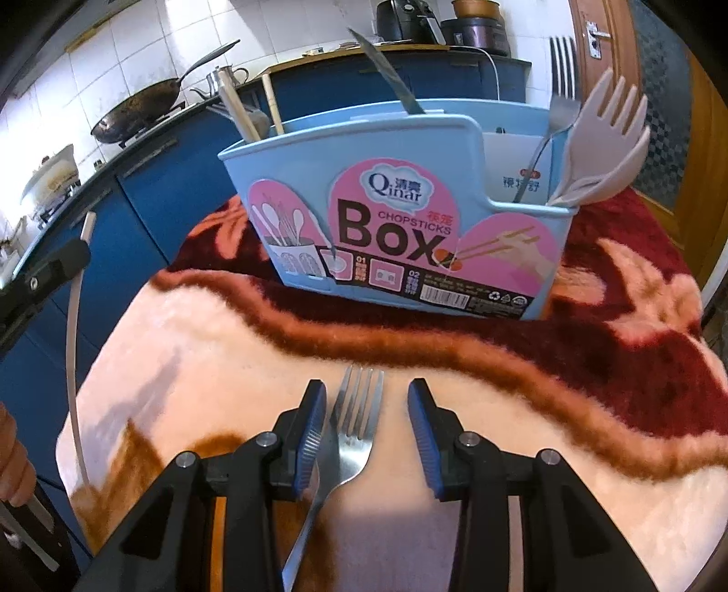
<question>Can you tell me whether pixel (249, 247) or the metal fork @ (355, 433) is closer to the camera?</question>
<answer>The metal fork @ (355, 433).</answer>
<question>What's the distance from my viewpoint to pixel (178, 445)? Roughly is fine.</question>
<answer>About 13 cm.</answer>
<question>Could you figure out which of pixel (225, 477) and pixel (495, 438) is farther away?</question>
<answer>Pixel (495, 438).</answer>
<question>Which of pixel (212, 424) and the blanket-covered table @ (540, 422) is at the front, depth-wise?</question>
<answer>The blanket-covered table @ (540, 422).</answer>
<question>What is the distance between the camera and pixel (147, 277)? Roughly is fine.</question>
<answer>About 57 cm.</answer>
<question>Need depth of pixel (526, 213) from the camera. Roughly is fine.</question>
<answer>About 9 cm.</answer>
